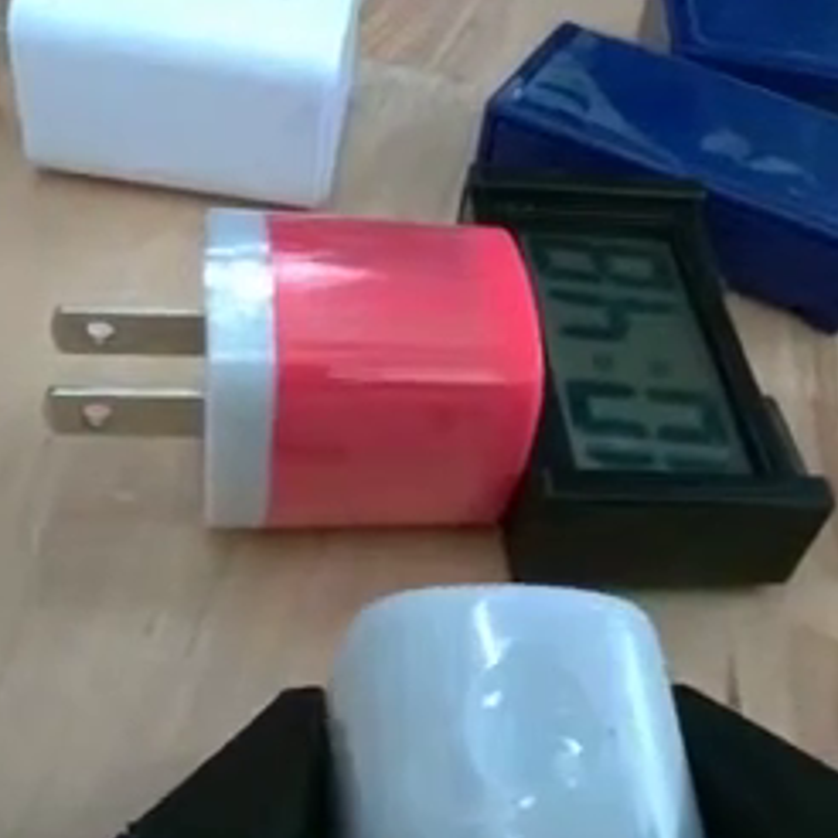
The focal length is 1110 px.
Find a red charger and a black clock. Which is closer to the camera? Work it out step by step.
Red charger: pixel (352, 366), depth: about 11.0 cm
Black clock: pixel (655, 379), depth: about 14.0 cm
Compare the depths: 11.0 < 14.0
Closer to the camera: red charger
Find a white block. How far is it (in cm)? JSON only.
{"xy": [519, 757], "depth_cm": 8.4}
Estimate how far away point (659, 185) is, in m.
0.16
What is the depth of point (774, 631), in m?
0.13
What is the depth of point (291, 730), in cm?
9.4
